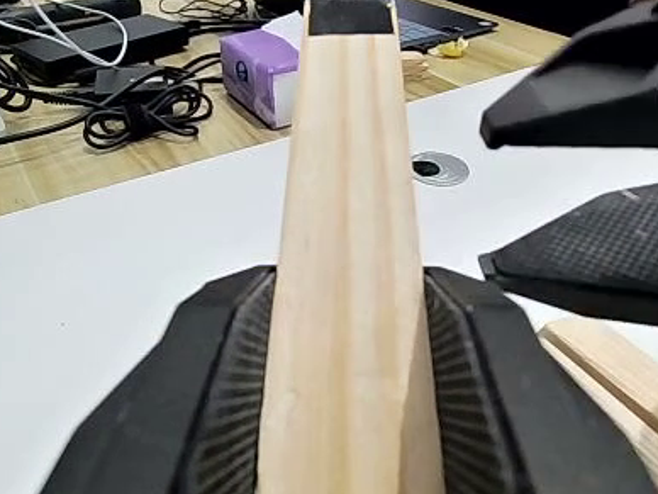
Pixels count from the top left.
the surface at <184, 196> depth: 17.9 inches
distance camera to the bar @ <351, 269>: 3.8 inches
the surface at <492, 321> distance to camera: 2.8 inches
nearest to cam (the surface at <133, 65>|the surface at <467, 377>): The surface at <467, 377>
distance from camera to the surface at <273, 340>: 3.5 inches
